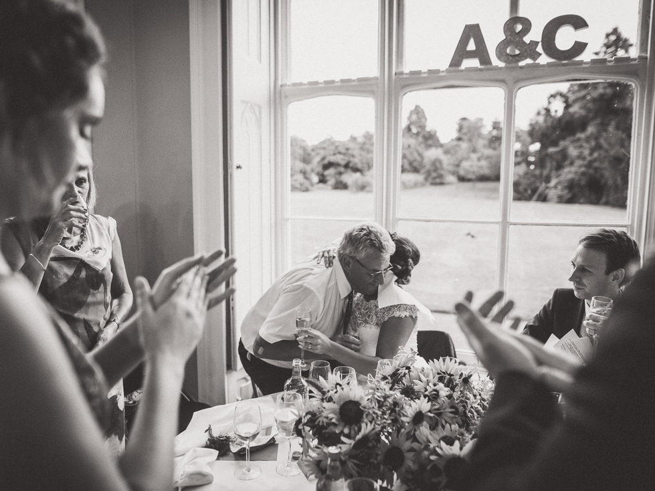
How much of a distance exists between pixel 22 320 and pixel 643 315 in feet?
2.14

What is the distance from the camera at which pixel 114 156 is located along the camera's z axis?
3114 mm

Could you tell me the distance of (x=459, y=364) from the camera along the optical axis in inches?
50.9

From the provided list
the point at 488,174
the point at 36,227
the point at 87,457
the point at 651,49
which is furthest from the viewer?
the point at 488,174

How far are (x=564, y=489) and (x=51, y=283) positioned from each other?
70.3 inches

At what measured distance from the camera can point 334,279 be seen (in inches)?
91.5

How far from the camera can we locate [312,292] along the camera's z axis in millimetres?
2278

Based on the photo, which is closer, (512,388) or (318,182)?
(512,388)

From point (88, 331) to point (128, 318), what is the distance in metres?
1.20

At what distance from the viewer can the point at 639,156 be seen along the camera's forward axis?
3131 millimetres

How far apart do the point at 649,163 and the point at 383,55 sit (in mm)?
1933

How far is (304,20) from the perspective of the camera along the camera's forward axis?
3.72m

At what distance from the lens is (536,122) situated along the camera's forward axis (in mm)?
3372

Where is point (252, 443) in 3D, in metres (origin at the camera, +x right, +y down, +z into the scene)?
(-0.23, 0.61, 1.45)

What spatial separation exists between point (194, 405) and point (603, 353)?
3.08 meters

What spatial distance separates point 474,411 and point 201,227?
7.74ft

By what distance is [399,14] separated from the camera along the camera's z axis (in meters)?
3.50

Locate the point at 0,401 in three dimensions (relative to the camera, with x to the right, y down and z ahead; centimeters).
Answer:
(-31, 15, 44)

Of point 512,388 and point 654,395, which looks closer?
point 654,395

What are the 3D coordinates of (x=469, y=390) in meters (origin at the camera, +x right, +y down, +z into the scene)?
(0.35, 0.36, 1.17)

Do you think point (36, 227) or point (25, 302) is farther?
point (36, 227)

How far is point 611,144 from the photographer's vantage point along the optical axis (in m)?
3.27

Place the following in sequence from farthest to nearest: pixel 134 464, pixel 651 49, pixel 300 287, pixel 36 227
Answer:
pixel 651 49
pixel 300 287
pixel 36 227
pixel 134 464
